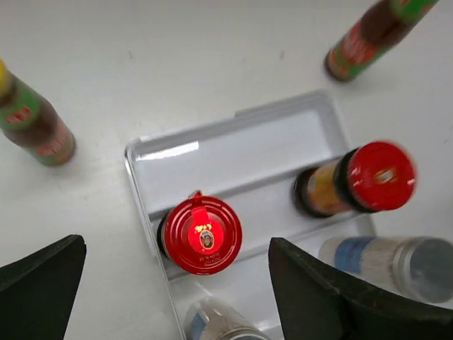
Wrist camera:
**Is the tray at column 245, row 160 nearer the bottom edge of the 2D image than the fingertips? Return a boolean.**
False.

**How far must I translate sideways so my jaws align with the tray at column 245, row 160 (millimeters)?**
79 mm to the right.

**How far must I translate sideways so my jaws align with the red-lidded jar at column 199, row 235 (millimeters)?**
15 mm to the right.

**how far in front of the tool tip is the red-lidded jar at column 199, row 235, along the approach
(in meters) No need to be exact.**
0.07 m.

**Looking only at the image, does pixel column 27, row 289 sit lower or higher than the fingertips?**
Lower.

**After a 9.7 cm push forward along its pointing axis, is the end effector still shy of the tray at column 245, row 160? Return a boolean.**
True

